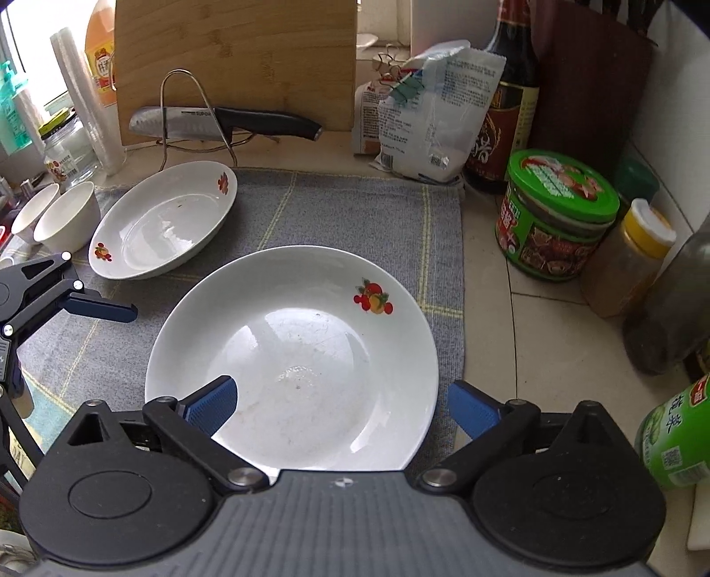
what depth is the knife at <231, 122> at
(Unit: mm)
311 millimetres
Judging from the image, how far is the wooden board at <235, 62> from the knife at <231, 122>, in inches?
2.9 inches
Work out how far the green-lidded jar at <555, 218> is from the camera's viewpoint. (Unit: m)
0.197 metres
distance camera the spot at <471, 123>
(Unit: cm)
25.0 centimetres
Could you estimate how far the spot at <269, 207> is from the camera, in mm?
319 millimetres
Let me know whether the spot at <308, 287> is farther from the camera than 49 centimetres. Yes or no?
no
